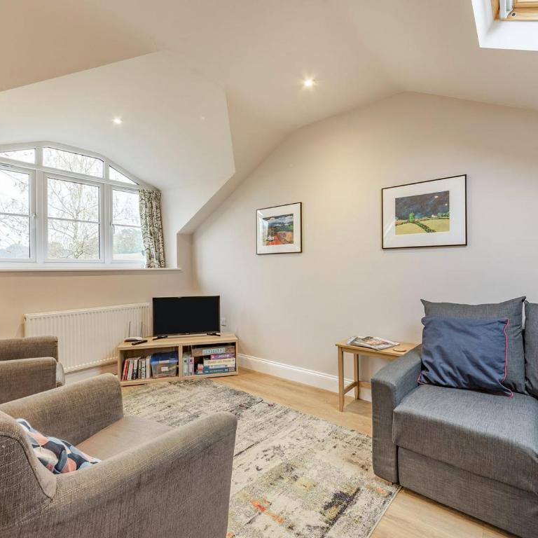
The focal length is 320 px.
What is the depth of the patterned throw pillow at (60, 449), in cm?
90.7
